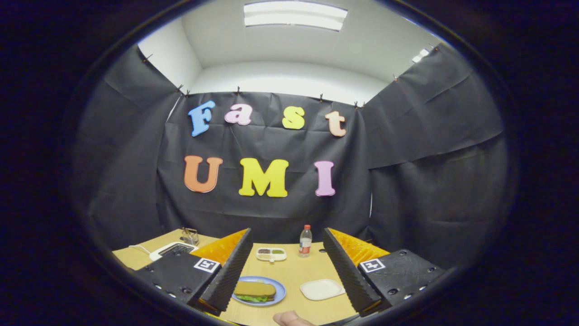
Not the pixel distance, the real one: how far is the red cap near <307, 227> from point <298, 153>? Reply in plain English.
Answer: distance from the red cap near <307, 227> to point <298, 153> is roughly 651 mm
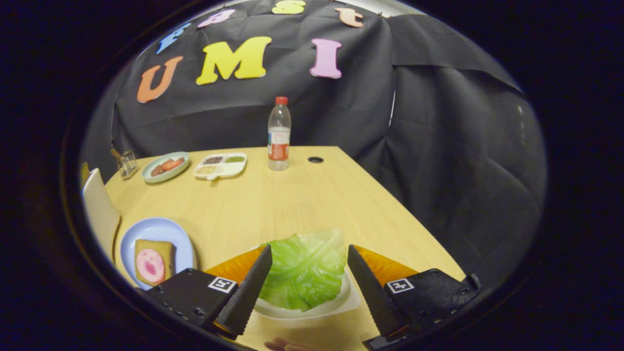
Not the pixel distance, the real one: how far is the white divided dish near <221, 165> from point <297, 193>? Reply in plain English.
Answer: distance from the white divided dish near <221, 165> to point <297, 193> is roughly 261 mm
